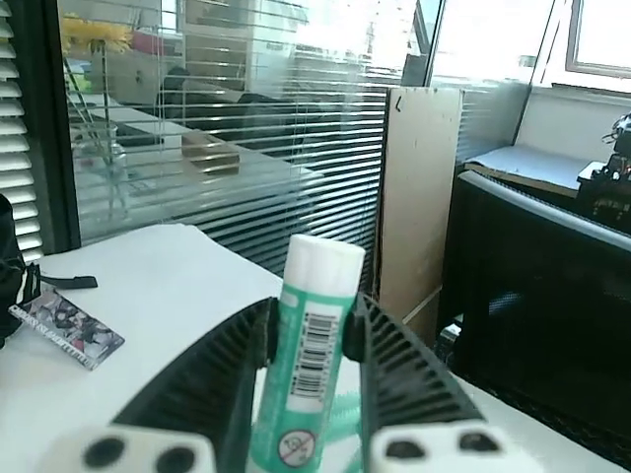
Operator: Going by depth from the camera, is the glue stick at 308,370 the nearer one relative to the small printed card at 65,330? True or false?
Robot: True.
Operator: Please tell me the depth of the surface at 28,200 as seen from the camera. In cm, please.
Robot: Approximately 59.5cm.
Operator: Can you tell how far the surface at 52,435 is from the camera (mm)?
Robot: Approximately 359mm.
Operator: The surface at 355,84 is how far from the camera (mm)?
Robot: Approximately 1023mm.
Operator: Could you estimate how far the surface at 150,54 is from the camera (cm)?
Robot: Approximately 66.7cm.
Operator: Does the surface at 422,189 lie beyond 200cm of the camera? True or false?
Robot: False.
